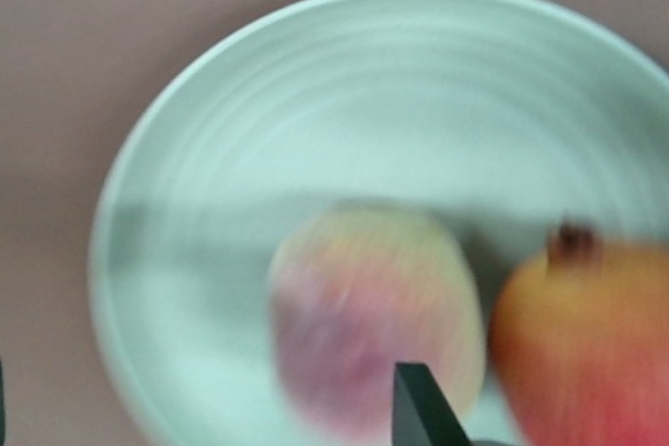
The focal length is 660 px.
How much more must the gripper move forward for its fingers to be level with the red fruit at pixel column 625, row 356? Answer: Projected onto the approach axis, the distance from the fingertips to the red fruit at pixel column 625, row 356 comes to 16 mm.
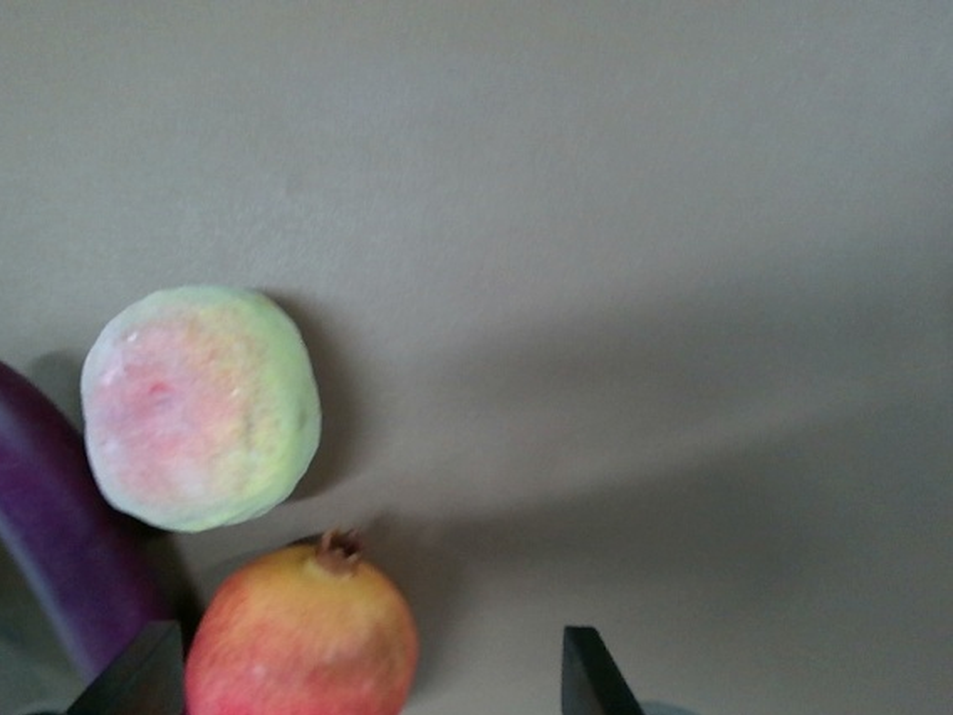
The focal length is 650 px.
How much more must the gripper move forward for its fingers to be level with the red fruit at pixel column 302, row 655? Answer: Projected onto the approach axis, the distance from the fingertips to the red fruit at pixel column 302, row 655 comes to 22 mm.
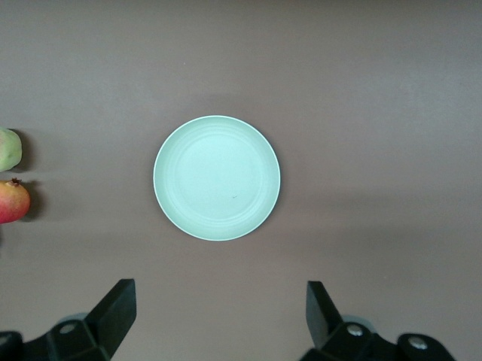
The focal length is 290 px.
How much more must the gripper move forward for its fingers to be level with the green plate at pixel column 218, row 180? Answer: Projected onto the approach axis, the distance from the fingertips to the green plate at pixel column 218, row 180 comes to 380 mm.
